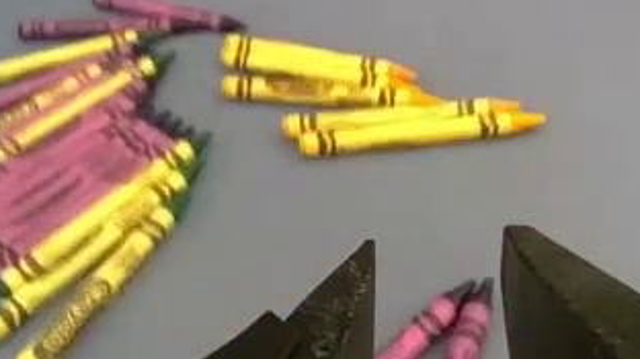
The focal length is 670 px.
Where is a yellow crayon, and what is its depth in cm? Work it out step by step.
Position in the image: (417, 134)
Edge pixels: (300, 145), (545, 120)
Size in pixels = sqrt((545 - 300)^2 + (145 - 120)^2) = 246 px
True size ≈ 9.3 cm
Depth = focal length * true size / size in pixels = 670 * 9.3 / 246 = 25.3 cm
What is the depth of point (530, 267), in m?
0.087
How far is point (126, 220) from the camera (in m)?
0.222
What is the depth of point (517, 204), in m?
0.226
